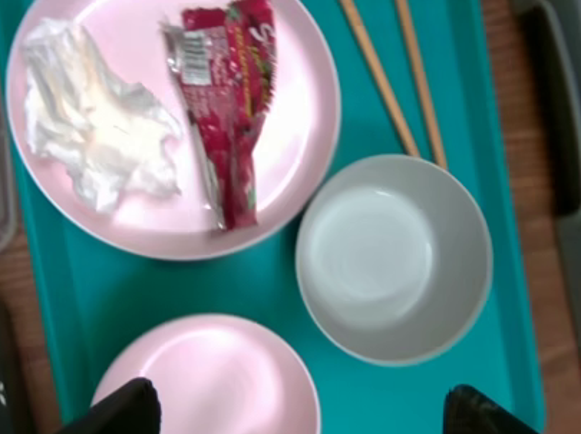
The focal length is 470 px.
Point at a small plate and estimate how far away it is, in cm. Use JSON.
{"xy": [164, 229], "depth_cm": 27.6}
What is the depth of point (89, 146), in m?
0.255
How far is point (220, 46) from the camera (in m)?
0.272
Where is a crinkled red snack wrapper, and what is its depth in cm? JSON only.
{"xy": [227, 42], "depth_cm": 27.1}
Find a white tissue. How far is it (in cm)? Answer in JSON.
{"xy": [99, 123], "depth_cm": 25.7}
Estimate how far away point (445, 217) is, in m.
0.299
